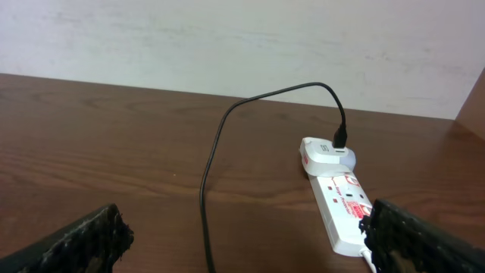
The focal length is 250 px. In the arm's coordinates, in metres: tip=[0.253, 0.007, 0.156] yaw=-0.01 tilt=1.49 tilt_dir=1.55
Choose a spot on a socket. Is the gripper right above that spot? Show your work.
Socket: at (342, 205)
Going straight down, the gripper lands: below the image
Gap right in the image ≈ 0.134 m
Gap up in the image ≈ 0.154 m
Image right, in the arm's axes = (cos(yaw), sin(yaw)) = (cos(-0.01), sin(-0.01)) = (1.000, -0.010)
Image up, in the arm's axes = (-sin(yaw), cos(yaw)) = (0.010, 1.000)
Move = gap right * image right + gap up * image up = 0.134 * (1.000, -0.010) + 0.154 * (0.010, 1.000) = (0.136, 0.153) m
Goal = tip + move = (0.253, 0.007) + (0.136, 0.153) = (0.389, 0.160) m
Distance to move = sqrt(0.136^2 + 0.153^2) = 0.205 m
Lined up (within 0.02 m)? 0.205 >= 0.02, so no
